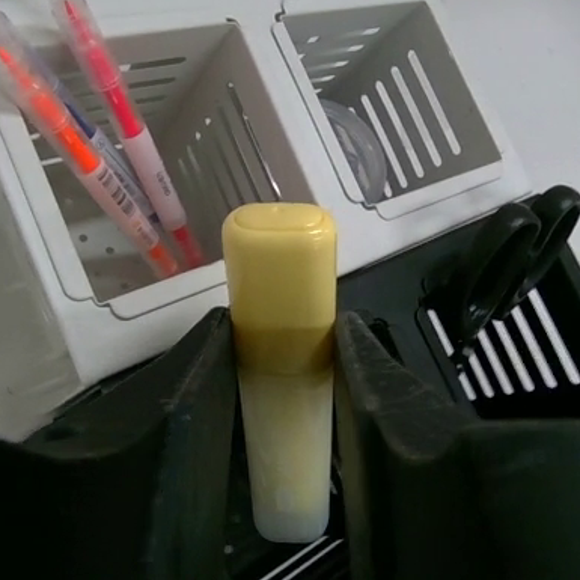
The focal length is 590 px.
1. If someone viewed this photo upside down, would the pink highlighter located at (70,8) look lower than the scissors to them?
Yes.
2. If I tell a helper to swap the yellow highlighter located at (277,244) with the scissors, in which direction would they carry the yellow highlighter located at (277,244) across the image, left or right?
Right.
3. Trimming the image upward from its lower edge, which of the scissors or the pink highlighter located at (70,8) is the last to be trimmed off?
The pink highlighter.
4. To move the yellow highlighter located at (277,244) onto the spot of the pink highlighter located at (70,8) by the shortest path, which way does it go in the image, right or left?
Left.
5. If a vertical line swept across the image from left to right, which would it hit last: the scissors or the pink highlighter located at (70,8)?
The scissors.
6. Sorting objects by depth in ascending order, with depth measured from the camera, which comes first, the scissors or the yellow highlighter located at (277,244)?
The yellow highlighter.
